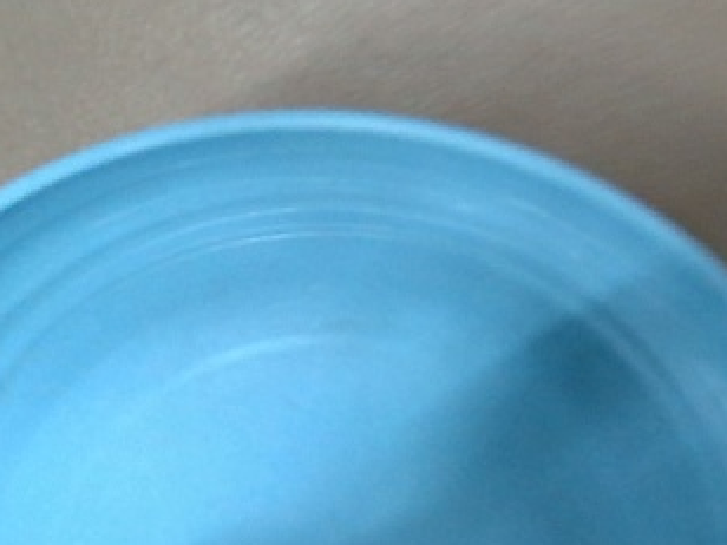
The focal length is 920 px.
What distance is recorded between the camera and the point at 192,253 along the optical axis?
16.4 cm

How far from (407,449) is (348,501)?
0.61 inches

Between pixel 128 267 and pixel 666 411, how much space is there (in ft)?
0.326

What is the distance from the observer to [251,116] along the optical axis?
0.484 feet

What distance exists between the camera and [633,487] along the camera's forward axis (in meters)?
0.167

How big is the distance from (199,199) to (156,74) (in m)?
0.025

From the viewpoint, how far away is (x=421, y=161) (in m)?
0.151

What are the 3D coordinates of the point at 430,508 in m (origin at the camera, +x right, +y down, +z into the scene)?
(0.013, 0.045, 0.172)

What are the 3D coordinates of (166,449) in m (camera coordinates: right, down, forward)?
(-0.037, 0.033, 0.173)

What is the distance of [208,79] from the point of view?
168 mm

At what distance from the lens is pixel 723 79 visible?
0.163 meters

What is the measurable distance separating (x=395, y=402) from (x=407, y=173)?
0.142 ft

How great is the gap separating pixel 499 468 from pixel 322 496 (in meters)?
0.034

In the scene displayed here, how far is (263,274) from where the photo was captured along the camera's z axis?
0.165m

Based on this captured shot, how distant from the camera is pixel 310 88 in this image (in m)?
0.167

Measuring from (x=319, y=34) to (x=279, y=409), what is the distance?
2.64 inches

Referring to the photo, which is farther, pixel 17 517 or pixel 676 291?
pixel 17 517

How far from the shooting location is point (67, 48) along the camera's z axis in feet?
0.552

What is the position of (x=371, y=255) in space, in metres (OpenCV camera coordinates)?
(0.002, -0.003, 0.163)
